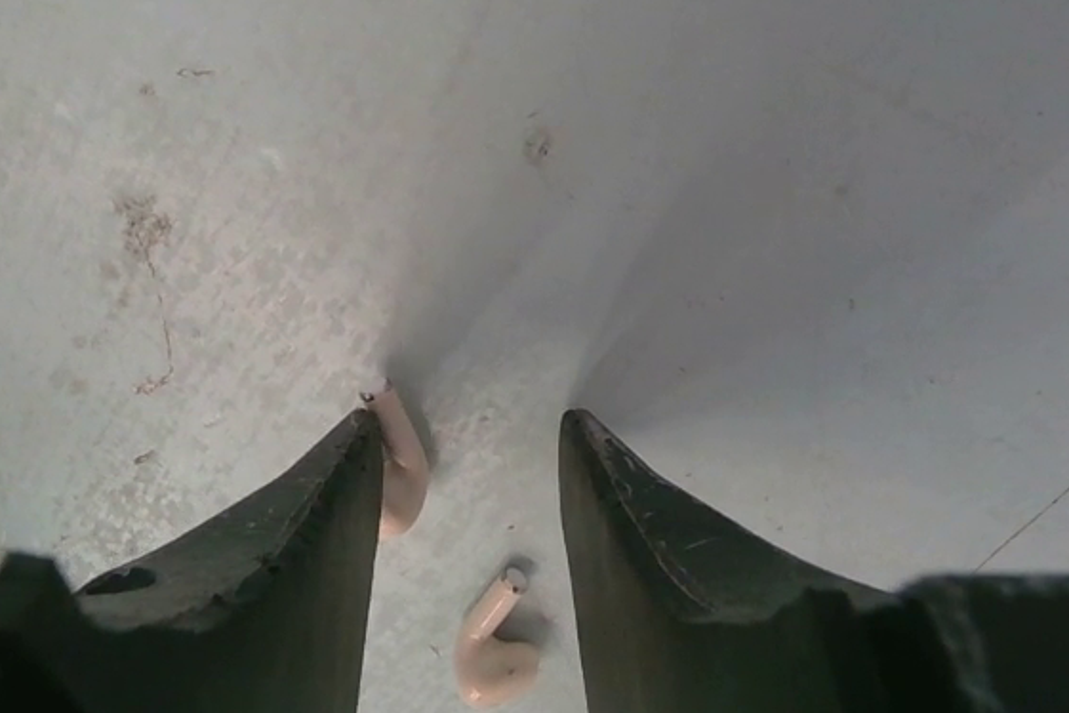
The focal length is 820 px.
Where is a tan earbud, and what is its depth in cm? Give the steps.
Position in the image: (494, 662)
Edges: (485, 592), (503, 703)
Size in the image = sqrt((503 - 485)^2 + (703 - 592)^2) = 112 px
Real size ≈ 2.3 cm
Distance = focal length * real size / size in the image = 820 * 2.3 / 112 = 16.8 cm
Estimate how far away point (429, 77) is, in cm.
12.6
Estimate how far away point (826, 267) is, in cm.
13.1
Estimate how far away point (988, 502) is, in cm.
14.6
